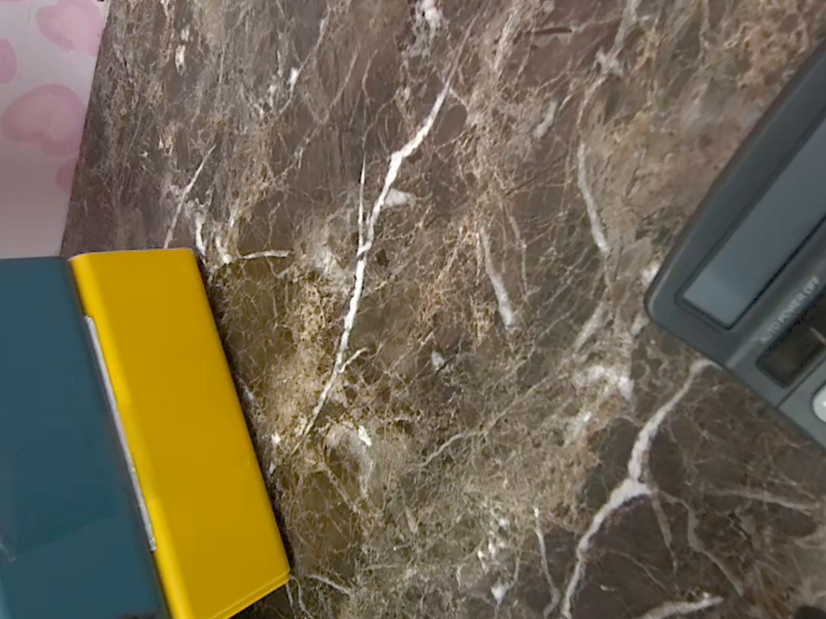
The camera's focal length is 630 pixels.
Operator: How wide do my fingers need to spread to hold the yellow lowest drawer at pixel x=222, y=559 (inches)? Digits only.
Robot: 2.5
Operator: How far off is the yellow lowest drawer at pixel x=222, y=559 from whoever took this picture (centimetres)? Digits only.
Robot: 33.3
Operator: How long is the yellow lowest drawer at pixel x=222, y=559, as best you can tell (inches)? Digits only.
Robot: 7.9
